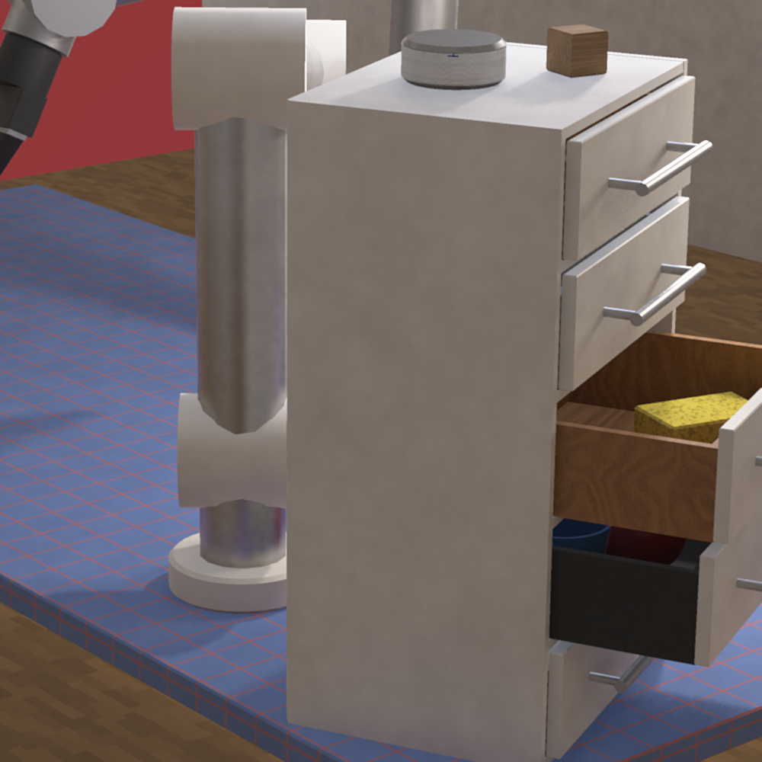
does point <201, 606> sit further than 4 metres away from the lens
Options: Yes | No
No
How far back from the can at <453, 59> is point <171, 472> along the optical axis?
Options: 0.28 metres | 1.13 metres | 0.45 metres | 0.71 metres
0.71 metres
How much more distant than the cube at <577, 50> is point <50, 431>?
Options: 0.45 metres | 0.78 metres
0.78 metres
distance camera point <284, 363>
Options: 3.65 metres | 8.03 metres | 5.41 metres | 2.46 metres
2.46 metres
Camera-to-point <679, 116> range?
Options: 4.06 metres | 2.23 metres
2.23 metres
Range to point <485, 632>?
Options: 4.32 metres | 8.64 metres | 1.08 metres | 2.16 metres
2.16 metres
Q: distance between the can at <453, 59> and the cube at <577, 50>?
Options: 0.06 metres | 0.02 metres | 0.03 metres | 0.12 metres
0.12 metres
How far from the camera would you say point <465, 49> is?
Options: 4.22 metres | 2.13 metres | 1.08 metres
2.13 metres
